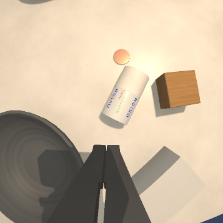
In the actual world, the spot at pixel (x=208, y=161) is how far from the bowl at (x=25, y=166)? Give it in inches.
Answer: 10.7
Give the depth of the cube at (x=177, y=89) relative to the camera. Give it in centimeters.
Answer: 15.8
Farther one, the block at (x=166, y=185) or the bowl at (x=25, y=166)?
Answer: bowl
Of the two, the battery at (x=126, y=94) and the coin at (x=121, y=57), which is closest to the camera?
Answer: battery
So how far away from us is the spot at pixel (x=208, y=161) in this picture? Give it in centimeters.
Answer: 19.6
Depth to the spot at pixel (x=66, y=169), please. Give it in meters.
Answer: 0.195
